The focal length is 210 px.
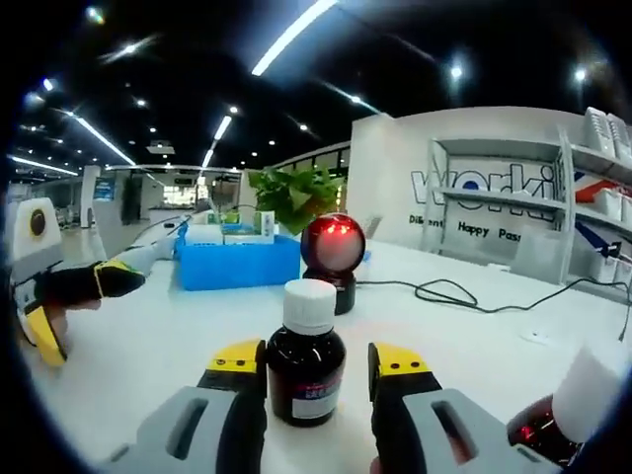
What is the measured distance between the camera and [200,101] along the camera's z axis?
2579mm

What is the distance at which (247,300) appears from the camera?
0.292 meters

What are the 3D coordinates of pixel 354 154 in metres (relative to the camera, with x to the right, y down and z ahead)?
(0.498, -1.489, 3.267)

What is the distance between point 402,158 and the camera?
2606 millimetres

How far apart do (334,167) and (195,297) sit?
4487 millimetres

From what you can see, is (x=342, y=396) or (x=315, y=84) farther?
(x=315, y=84)

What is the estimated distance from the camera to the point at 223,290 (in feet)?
1.020

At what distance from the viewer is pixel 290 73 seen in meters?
2.115

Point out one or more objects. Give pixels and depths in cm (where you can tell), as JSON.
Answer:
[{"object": "cable", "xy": [465, 294]}, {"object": "blue bin", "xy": [237, 263], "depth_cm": 32.4}, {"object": "medicine bottle", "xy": [306, 354], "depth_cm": 9.5}, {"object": "scanner", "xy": [332, 259], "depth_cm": 27.1}]

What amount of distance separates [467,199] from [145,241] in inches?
108.57

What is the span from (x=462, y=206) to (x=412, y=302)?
90.88 inches

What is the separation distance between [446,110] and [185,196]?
6246 mm

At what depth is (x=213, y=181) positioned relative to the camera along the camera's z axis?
215.10 inches

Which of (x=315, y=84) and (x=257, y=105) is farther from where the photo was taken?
(x=257, y=105)

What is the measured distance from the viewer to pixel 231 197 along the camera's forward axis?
5.756 m

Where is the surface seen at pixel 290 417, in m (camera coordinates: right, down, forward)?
(-0.021, 0.110, 0.097)

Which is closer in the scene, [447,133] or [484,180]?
[484,180]

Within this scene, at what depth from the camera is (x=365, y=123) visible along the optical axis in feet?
9.918
